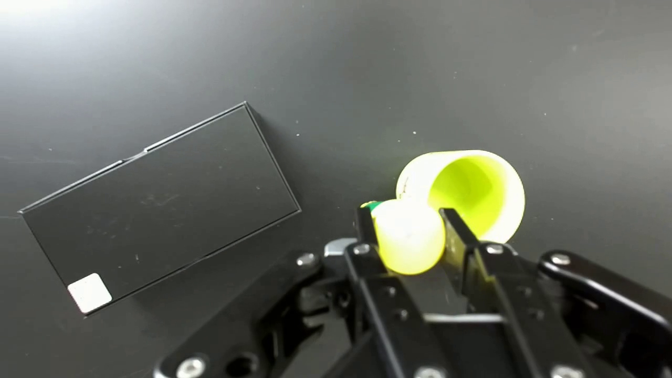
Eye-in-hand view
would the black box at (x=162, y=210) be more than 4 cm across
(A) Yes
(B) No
(A) Yes
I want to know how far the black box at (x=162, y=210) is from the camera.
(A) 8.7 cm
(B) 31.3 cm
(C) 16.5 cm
(B) 31.3 cm
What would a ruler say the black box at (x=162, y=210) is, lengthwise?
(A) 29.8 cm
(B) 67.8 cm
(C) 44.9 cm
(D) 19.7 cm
(D) 19.7 cm
